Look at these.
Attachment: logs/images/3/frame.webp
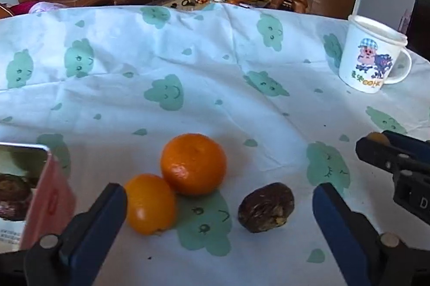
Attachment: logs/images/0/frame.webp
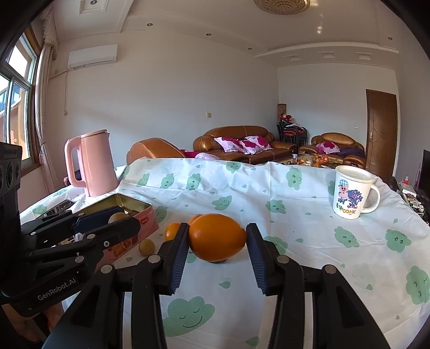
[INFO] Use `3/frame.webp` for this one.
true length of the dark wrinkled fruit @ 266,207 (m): 0.038
